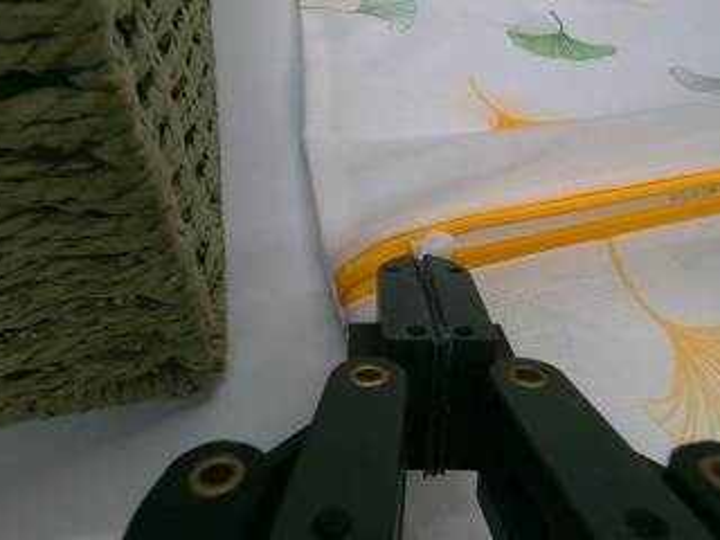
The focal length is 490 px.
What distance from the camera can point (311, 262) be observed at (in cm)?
13.9

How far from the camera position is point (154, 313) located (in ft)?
0.279

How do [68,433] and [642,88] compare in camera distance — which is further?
[642,88]

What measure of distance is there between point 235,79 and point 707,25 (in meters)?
0.267

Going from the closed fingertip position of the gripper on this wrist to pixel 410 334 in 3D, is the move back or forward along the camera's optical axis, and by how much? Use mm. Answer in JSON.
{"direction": "back", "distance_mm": 32}

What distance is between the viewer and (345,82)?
20.4 centimetres

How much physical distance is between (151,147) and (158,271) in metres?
0.020

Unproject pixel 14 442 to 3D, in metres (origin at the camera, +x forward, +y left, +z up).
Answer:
(0.101, 0.071, -0.035)

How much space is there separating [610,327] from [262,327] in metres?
0.090

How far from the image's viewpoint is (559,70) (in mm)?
222

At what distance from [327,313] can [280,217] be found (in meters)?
0.042

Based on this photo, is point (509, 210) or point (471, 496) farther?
point (509, 210)

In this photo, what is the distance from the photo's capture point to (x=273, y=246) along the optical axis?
0.466 feet

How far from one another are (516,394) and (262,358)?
0.069 m

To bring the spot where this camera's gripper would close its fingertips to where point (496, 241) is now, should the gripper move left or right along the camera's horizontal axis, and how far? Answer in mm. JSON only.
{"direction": "right", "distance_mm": 27}

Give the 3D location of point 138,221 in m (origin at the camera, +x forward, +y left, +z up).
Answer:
(0.070, 0.032, 0.007)

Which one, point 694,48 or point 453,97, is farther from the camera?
point 694,48

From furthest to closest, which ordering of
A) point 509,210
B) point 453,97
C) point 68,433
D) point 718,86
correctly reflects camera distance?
1. point 718,86
2. point 453,97
3. point 509,210
4. point 68,433

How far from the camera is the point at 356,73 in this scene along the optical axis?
0.210 metres

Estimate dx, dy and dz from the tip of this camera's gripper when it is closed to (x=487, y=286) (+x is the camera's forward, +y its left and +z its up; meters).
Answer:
(0.009, -0.020, 0.003)

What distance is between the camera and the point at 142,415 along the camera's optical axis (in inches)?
4.19

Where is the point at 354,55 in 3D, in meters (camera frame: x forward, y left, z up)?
(0.220, 0.002, 0.097)

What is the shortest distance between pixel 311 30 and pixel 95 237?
200mm

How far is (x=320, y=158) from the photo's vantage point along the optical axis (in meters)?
0.170

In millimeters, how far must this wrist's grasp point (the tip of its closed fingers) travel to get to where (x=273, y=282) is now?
41

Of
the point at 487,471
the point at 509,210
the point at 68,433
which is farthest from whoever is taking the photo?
the point at 509,210

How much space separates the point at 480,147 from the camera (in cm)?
17.4
